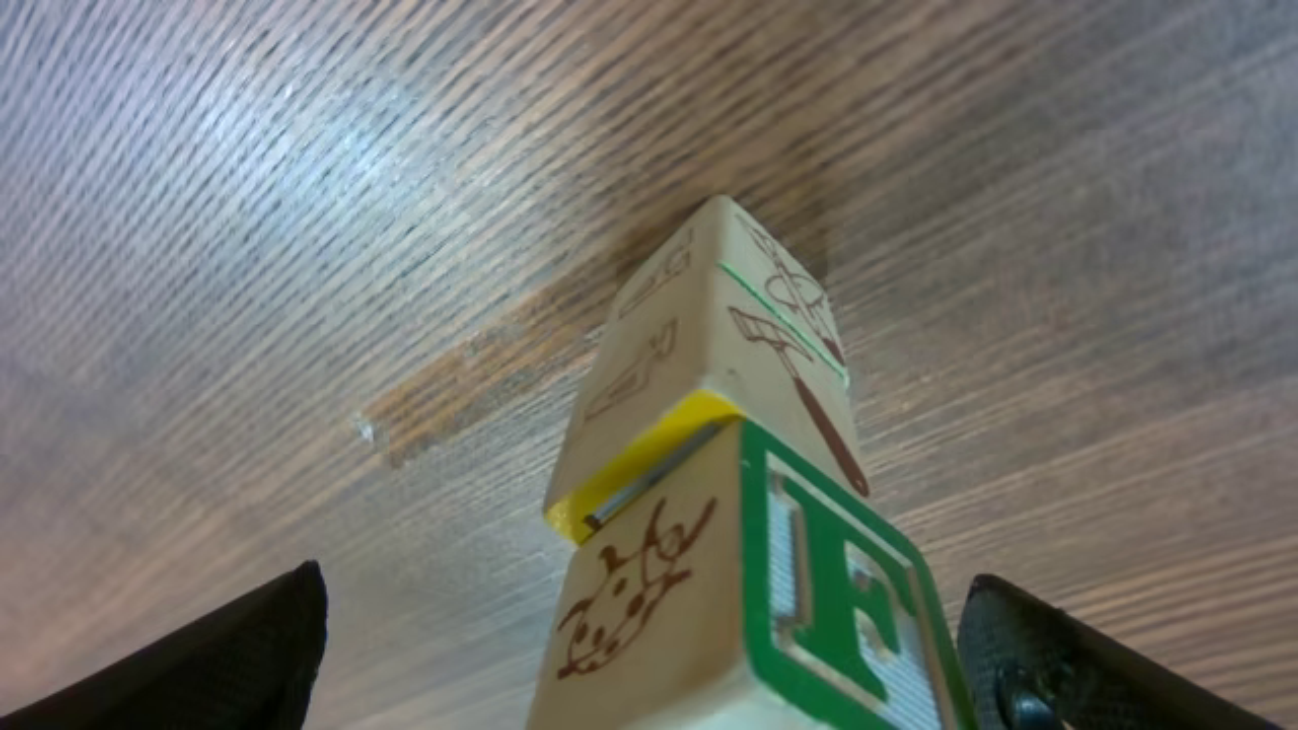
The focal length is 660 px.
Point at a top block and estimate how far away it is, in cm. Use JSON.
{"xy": [718, 345], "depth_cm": 7.6}
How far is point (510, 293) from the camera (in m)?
0.134
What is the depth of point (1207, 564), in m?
0.153
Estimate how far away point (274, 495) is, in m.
0.178
